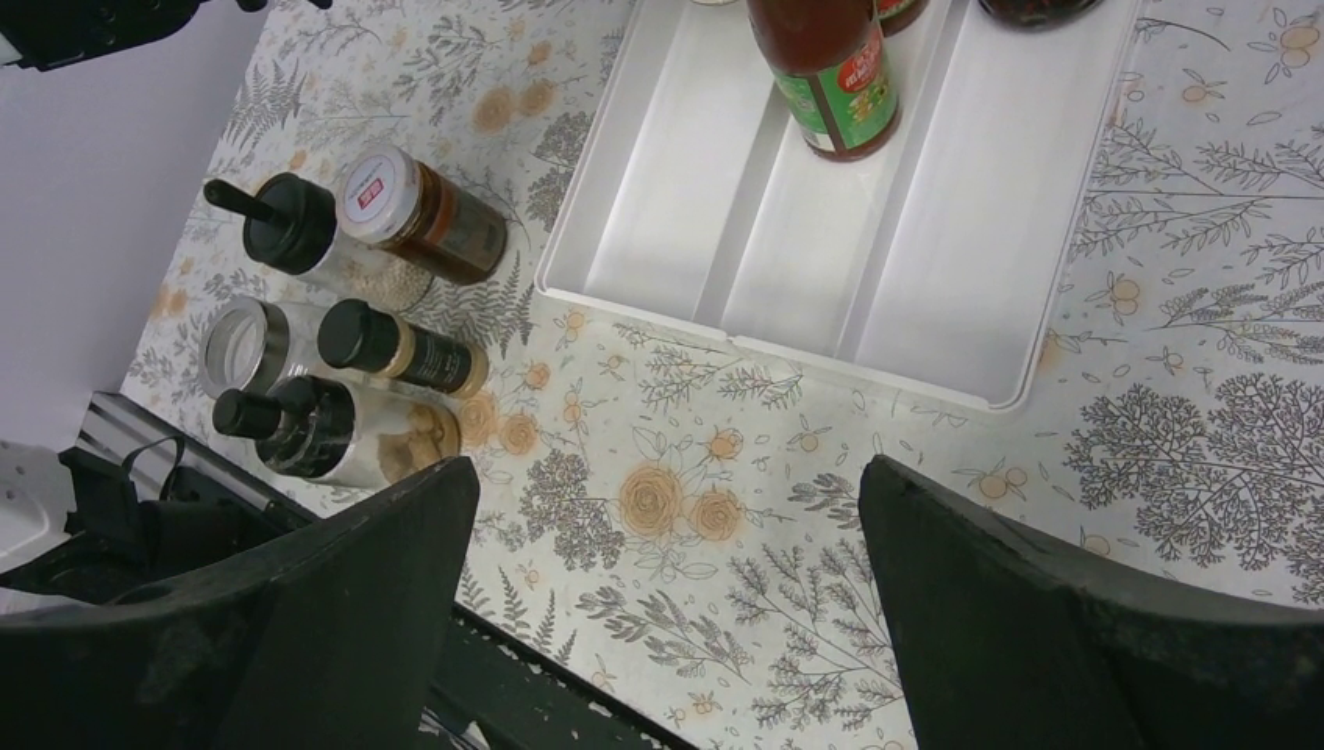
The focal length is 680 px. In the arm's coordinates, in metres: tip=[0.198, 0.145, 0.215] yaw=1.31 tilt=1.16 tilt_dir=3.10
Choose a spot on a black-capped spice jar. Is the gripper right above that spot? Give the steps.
Black-capped spice jar: pixel (370, 342)
Where the gripper would land: (863, 508)
Gap right in the picture ≈ -0.244 m
Gap up in the picture ≈ 0.092 m
Picture right, in the arm's axes = (cos(yaw), sin(yaw)) = (cos(1.31), sin(1.31)) = (0.258, 0.966)
Picture up, in the arm's axes = (-sin(yaw), cos(yaw)) = (-0.966, 0.258)
Move = gap right × picture right + gap up × picture up = -0.244 × (0.258, 0.966) + 0.092 × (-0.966, 0.258) = (-0.152, -0.212) m
New position = tip + move = (0.198, 0.145) + (-0.152, -0.212) = (0.046, -0.067) m
Distance to move = √((-0.152)² + (-0.212)²) = 0.261 m
Lined up (within 0.02 m)? 0.261 ≥ 0.02, so no
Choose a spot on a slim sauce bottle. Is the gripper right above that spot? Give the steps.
Slim sauce bottle: pixel (820, 35)
Where the gripper would land: (863, 508)
Gap right in the picture ≈ 0.017 m, ignoring height (the point only appears left of the landing spot because of the viewpoint)
Gap up in the picture ≈ 0.189 m
Picture right, in the arm's axes = (cos(yaw), sin(yaw)) = (cos(1.31), sin(1.31)) = (0.258, 0.966)
Picture up, in the arm's axes = (-sin(yaw), cos(yaw)) = (-0.966, 0.258)
Move = gap right × picture right + gap up × picture up = 0.017 × (0.258, 0.966) + 0.189 × (-0.966, 0.258) = (-0.178, 0.065) m
New position = tip + move = (0.198, 0.145) + (-0.178, 0.065) = (0.020, 0.210) m
Distance to move = √((-0.178)² + 0.065²) = 0.189 m
Lined up (within 0.02 m)? 0.189 ≥ 0.02, so no
